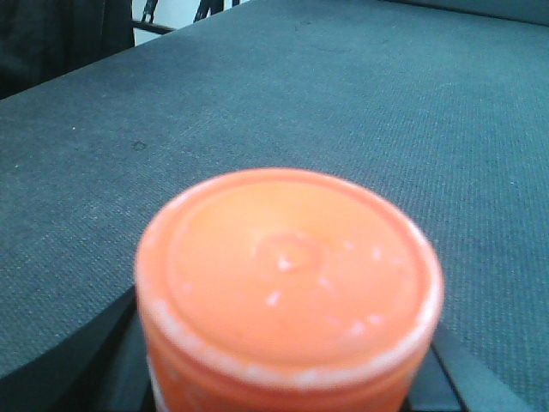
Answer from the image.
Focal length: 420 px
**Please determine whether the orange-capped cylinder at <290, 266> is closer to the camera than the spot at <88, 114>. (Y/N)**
Y

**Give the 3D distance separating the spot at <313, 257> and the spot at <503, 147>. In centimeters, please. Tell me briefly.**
The distance separating the spot at <313, 257> and the spot at <503, 147> is roughly 25 cm.

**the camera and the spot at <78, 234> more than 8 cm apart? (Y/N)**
Y

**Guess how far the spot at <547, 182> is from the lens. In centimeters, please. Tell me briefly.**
The spot at <547, 182> has a depth from the camera of 25 cm.

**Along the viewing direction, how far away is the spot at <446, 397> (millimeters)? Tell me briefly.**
The z-distance from the camera to the spot at <446, 397> is 69 mm.

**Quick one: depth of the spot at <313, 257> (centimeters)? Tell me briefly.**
Measured from the camera, the spot at <313, 257> is 8 cm away.

